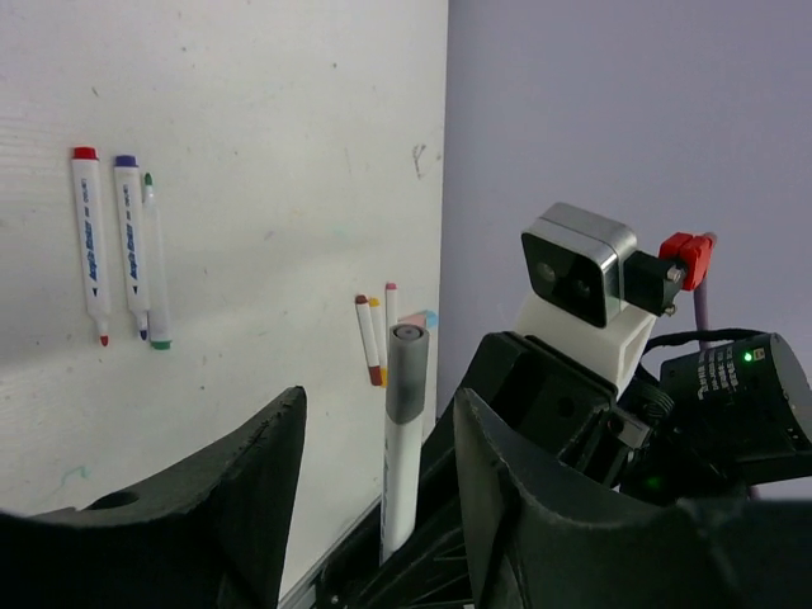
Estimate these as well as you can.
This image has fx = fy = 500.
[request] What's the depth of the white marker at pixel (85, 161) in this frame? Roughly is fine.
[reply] approximately 262 mm
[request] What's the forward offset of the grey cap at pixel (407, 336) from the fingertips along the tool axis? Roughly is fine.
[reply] approximately 8 mm
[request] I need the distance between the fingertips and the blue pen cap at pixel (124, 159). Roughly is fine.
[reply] approximately 240 mm
